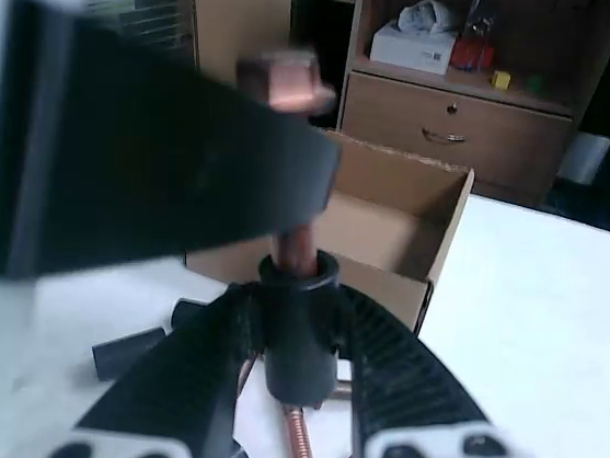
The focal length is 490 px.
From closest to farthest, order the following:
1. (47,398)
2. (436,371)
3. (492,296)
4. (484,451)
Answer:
(484,451)
(436,371)
(47,398)
(492,296)

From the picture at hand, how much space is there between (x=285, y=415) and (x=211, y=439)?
0.497 feet

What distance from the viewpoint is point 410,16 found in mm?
2023

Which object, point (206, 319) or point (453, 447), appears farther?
point (206, 319)

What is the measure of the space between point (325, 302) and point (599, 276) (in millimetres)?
293

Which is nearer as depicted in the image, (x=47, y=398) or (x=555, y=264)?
(x=47, y=398)

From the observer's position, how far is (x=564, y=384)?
0.260 m

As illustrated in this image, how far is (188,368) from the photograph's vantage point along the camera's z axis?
0.098m

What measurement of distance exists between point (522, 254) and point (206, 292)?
0.222 m

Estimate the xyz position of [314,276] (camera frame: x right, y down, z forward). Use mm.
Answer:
(3, 12, 126)

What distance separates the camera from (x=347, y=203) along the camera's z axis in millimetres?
403

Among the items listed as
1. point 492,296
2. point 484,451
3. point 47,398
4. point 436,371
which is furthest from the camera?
point 492,296

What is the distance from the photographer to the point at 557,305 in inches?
12.21

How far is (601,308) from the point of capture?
1.023ft

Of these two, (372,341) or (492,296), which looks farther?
(492,296)

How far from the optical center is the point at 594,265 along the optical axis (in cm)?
34.8

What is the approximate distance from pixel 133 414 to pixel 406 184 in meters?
0.330

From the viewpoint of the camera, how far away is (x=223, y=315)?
0.118 metres

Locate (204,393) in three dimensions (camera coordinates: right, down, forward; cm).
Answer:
(-1.8, 3.0, 9.1)

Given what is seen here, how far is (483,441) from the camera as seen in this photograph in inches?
3.04

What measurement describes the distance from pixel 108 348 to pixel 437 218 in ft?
0.844

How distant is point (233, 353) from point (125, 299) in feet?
0.640

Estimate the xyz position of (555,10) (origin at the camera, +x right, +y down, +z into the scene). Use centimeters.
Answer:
(102.1, -89.0, 198.4)
